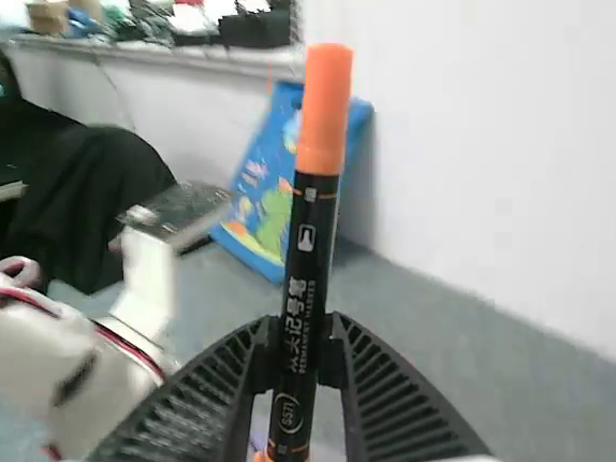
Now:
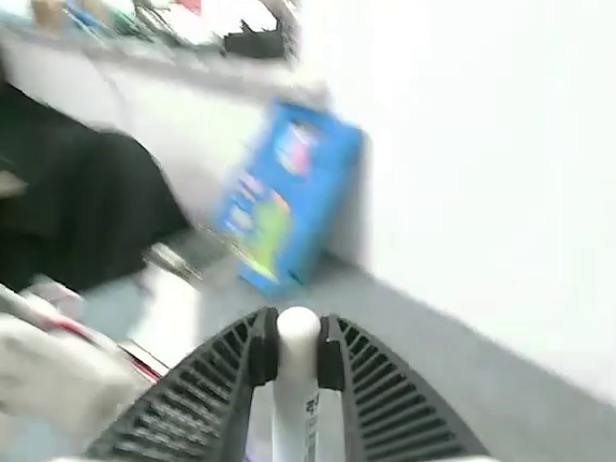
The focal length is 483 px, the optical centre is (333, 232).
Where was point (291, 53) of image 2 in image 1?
[288, 31]
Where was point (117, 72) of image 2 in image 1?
[115, 68]
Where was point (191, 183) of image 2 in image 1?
[196, 176]
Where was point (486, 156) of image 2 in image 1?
[500, 120]
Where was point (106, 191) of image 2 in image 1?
[110, 188]
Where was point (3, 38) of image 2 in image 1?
[2, 44]
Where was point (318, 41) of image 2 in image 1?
[315, 14]
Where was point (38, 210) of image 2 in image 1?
[42, 210]
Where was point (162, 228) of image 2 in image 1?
hidden
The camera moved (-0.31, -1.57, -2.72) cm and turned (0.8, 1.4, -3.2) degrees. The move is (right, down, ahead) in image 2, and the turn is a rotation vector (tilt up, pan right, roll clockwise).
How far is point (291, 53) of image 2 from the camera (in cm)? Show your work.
Same point in image 1: (288, 31)
Lens distortion: small
Without the rotation = (288, 31) rotated by (-0.8, -1.4, 3.2) degrees = (287, 36)
Shift in y = 36 - 53 = -17 px
Pixels from centre = 36 - 232 = -196 px
Depth = (focal length * move down - pixels from centre * move ahead) / shift = (483 * (-1.57) - (-196) * (-2.72)) / (-17) = (-758.31 - 533.12) / (-17) = -1291.43 / (-17) = 76.0 cm
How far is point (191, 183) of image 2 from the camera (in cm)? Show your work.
Same point in image 1: (196, 176)
Lens distortion: small
Without the rotation = (196, 176) rotated by (-0.8, -1.4, 3.2) degrees = (187, 175)
Shift in y = 175 - 183 = -8 px, too small to triangulate
Depth ≈ 111.8 cm
